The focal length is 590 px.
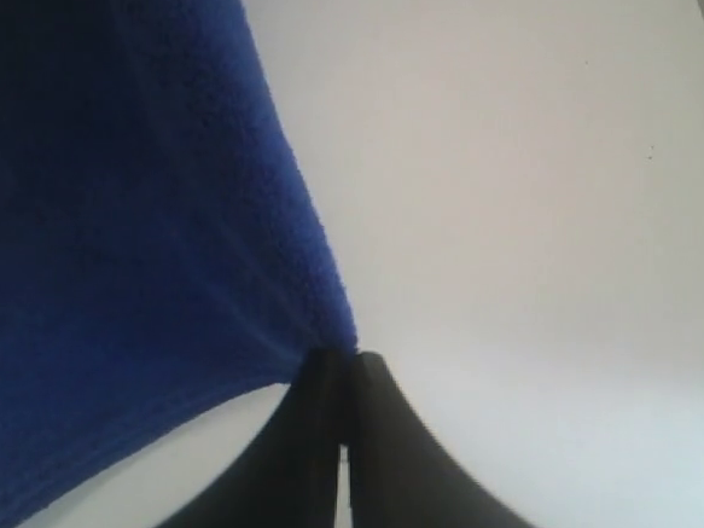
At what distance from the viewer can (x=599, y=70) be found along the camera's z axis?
30.3 centimetres

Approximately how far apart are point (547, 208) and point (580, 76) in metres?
0.073

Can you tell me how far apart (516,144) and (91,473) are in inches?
8.32

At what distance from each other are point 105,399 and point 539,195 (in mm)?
200

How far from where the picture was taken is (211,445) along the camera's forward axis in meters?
0.192

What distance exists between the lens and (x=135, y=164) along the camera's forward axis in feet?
0.584

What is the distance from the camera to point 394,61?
238 millimetres

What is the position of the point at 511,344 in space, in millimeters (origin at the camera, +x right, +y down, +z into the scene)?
(69, 35, 261)

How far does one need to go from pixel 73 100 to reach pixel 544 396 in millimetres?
219

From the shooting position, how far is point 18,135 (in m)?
0.167

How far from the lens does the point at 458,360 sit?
0.246 metres

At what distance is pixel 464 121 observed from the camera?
25.5cm

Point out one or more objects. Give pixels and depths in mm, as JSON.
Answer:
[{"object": "blue cloth", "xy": [114, 254], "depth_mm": 176}]

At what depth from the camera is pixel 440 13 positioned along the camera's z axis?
25.2 cm

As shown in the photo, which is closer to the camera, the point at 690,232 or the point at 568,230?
the point at 568,230

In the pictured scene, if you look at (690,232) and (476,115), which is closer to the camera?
(476,115)

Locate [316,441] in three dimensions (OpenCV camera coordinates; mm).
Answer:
(-5, 25, 84)

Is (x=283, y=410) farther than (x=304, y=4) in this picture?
No
